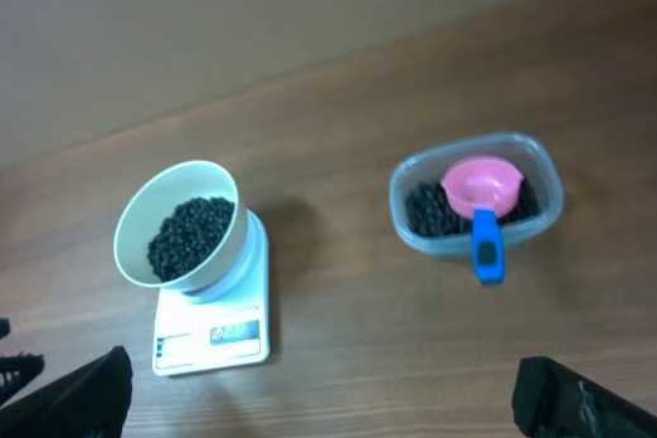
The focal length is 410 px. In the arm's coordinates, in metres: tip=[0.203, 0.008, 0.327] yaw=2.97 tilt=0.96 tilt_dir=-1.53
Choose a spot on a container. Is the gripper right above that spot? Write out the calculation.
Container: pixel (514, 146)
Spot straight below the gripper: (437, 432)
Offset right in the image ≈ 0.115 m
Offset up in the image ≈ 0.262 m
Image right, in the arm's axes = (cos(yaw), sin(yaw)) = (cos(2.97), sin(2.97)) = (-0.985, 0.171)
Image up, in the arm's axes = (-sin(yaw), cos(yaw)) = (-0.171, -0.985)
Move = offset right · image right + offset up · image up = 0.115 · (-0.985, 0.171) + 0.262 · (-0.171, -0.985) = (-0.158, -0.238) m
Target = tip + move = (0.203, 0.008) + (-0.158, -0.238) = (0.045, -0.230) m
Distance to move = √((-0.158)² + (-0.238)²) = 0.286 m
Lined up (within 0.02 m)? 0.286 ≥ 0.02, so no
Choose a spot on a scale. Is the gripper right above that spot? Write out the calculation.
Scale: pixel (212, 320)
Spot straight below the gripper: (437, 432)
Offset right in the image ≈ -0.248 m
Offset up in the image ≈ 0.121 m
Image right, in the arm's axes = (cos(yaw), sin(yaw)) = (cos(2.97), sin(2.97)) = (-0.985, 0.171)
Image up, in the arm's axes = (-sin(yaw), cos(yaw)) = (-0.171, -0.985)
Move = offset right · image right + offset up · image up = -0.248 · (-0.985, 0.171) + 0.121 · (-0.171, -0.985) = (0.224, -0.162) m
Target = tip + move = (0.203, 0.008) + (0.224, -0.162) = (0.427, -0.154) m
Distance to move = √(0.224² + (-0.162)²) = 0.276 m
Lined up (within 0.02 m)? 0.276 ≥ 0.02, so no
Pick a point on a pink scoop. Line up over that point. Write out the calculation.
Pink scoop: pixel (482, 178)
Spot straight below the gripper: (437, 432)
Offset right in the image ≈ 0.080 m
Offset up in the image ≈ 0.241 m
Image right, in the arm's axes = (cos(yaw), sin(yaw)) = (cos(2.97), sin(2.97)) = (-0.985, 0.171)
Image up, in the arm's axes = (-sin(yaw), cos(yaw)) = (-0.171, -0.985)
Move = offset right · image right + offset up · image up = 0.080 · (-0.985, 0.171) + 0.241 · (-0.171, -0.985) = (-0.120, -0.224) m
Target = tip + move = (0.203, 0.008) + (-0.120, -0.224) = (0.083, -0.216) m
Distance to move = √((-0.120)² + (-0.224)²) = 0.254 m
Lined up to begin with (within 0.02 m)? 0.254 ≥ 0.02, so no
